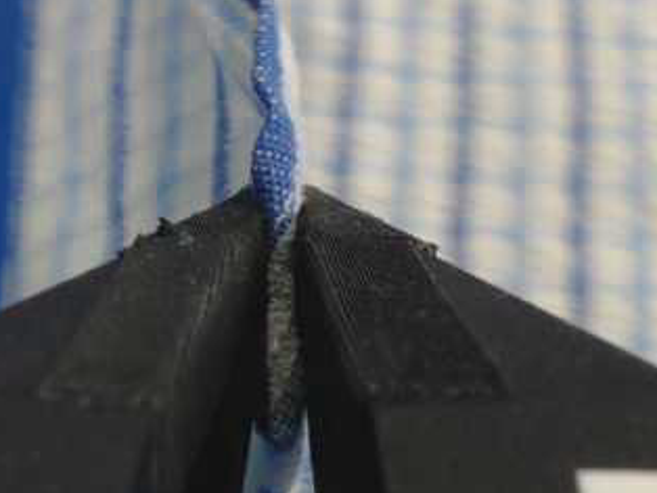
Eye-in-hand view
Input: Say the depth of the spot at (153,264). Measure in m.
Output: 0.121 m
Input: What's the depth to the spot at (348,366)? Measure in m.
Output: 0.103 m
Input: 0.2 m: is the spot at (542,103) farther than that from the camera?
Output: Yes
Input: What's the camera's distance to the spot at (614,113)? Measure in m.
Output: 0.315 m
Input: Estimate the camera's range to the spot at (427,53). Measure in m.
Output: 0.312 m
